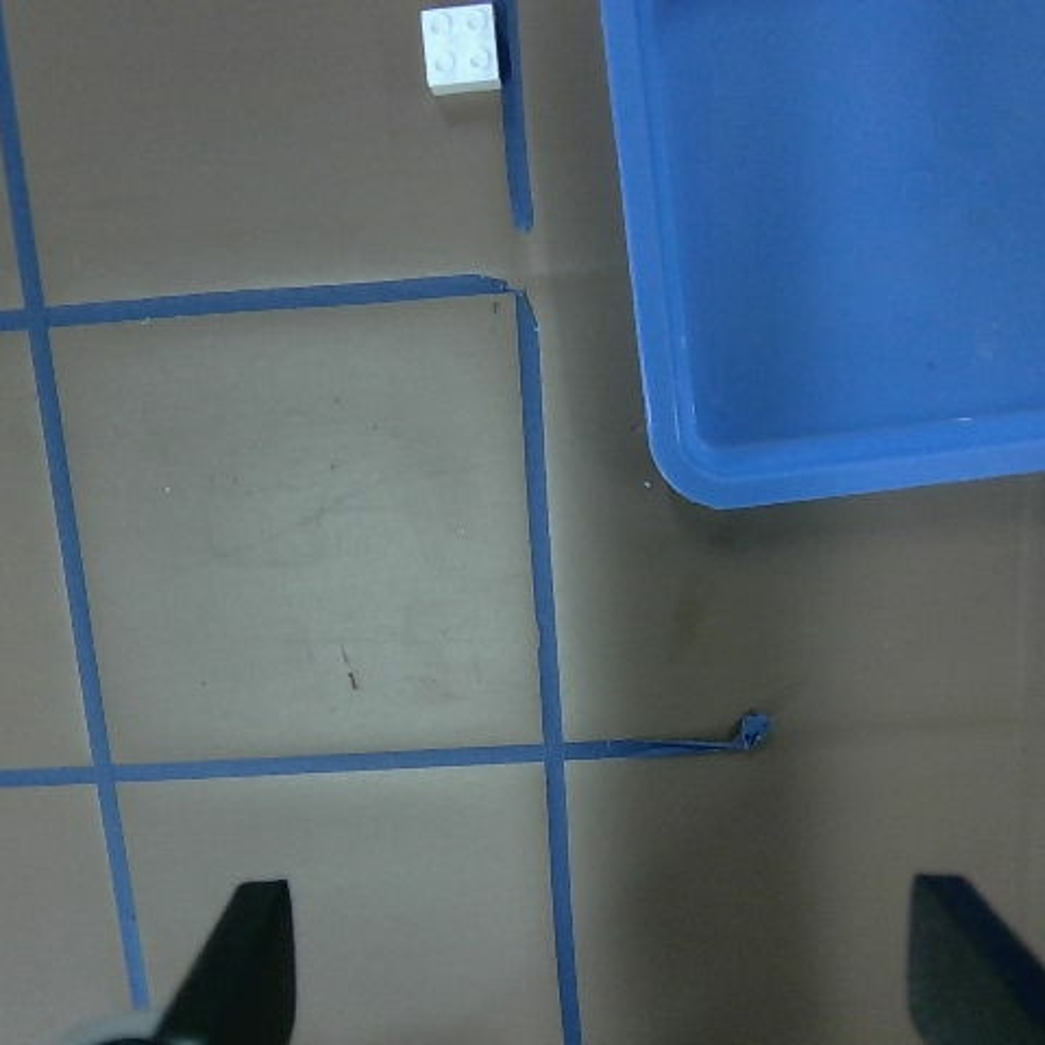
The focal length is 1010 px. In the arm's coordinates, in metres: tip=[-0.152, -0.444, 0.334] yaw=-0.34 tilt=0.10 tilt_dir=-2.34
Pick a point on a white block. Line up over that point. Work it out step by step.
White block: at (458, 33)
Spot straight below the gripper: (583, 503)
Offset right in the image: about -0.055 m
Offset up in the image: about 0.215 m
Image right, in the arm's axes = (cos(yaw), sin(yaw)) = (cos(-0.34), sin(-0.34)) = (0.943, -0.333)
Image up, in the arm's axes = (-sin(yaw), cos(yaw)) = (0.333, 0.943)
Move = offset right * image right + offset up * image up = -0.055 * (0.943, -0.333) + 0.215 * (0.333, 0.943) = (0.020, 0.221) m
Goal = tip + move = (-0.152, -0.444) + (0.020, 0.221) = (-0.132, -0.223) m
Length of the move = sqrt(0.020^2 + 0.221^2) = 0.222 m
Lined up to begin with (within 0.02 m)? 0.222 >= 0.02, so no
